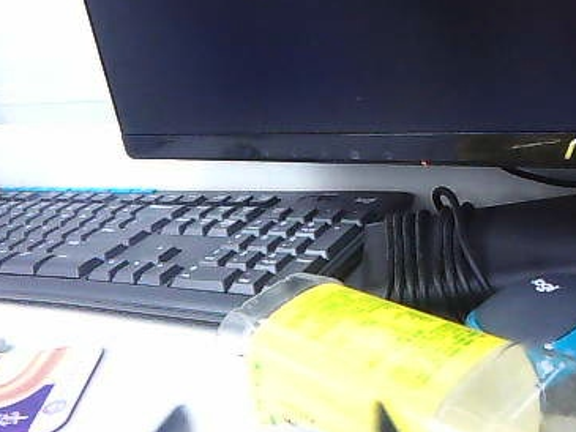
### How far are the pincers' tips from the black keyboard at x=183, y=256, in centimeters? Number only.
32.6

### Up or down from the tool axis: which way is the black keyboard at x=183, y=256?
down

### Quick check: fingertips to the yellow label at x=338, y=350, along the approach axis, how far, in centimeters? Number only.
10.1

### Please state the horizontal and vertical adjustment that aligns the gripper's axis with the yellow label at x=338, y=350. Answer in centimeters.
0.2 right, then 10.3 down

